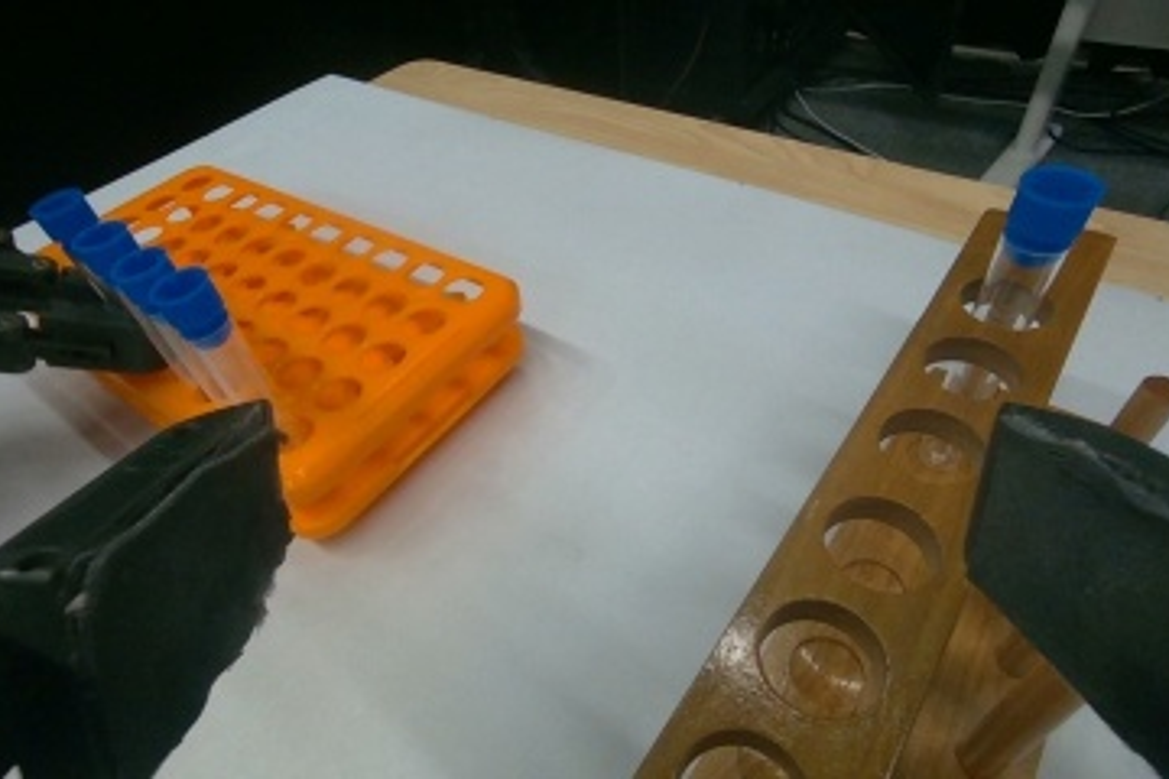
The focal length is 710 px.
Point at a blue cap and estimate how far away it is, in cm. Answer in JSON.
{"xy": [1060, 189], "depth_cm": 15.7}
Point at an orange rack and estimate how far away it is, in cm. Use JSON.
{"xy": [378, 322], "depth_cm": 27.9}
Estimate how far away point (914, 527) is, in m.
0.149
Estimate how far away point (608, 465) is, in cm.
27.5
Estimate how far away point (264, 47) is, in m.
1.164
